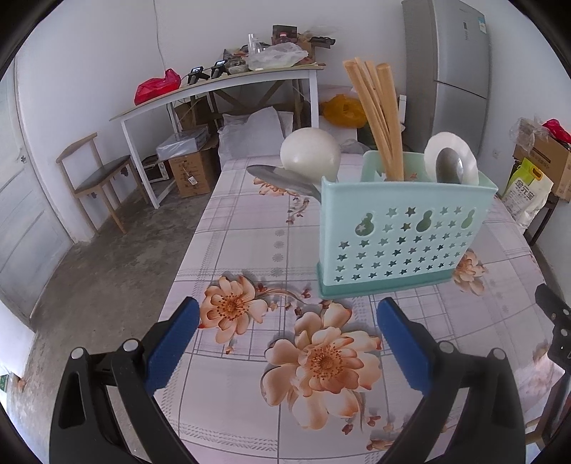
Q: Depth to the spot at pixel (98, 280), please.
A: Close to 879 mm.
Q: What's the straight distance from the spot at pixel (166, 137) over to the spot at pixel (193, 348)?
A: Somewhere around 2236 mm.
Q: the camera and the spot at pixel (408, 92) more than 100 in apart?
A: No.
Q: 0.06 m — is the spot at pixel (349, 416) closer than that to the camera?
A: No.
